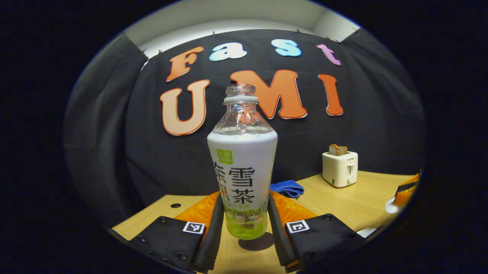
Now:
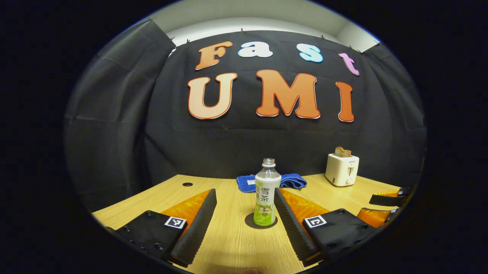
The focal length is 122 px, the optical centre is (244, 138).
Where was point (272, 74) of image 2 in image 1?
[247, 75]
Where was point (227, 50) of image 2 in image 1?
[198, 55]
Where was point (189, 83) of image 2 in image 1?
[161, 97]
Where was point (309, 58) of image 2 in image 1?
[286, 52]
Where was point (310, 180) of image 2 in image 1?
[307, 185]
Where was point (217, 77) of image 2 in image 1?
[188, 87]
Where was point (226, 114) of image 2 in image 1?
[202, 126]
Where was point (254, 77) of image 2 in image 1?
[228, 81]
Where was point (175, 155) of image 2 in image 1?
[159, 176]
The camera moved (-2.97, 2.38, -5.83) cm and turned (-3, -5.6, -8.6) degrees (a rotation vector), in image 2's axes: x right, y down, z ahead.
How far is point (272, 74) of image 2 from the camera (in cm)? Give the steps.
Same point in image 1: (247, 75)
Lens distortion: too large to triangulate
Depth ≈ 55.7 cm
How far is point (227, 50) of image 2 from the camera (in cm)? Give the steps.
Same point in image 1: (198, 55)
Lens distortion: too large to triangulate
Depth ≈ 63.1 cm
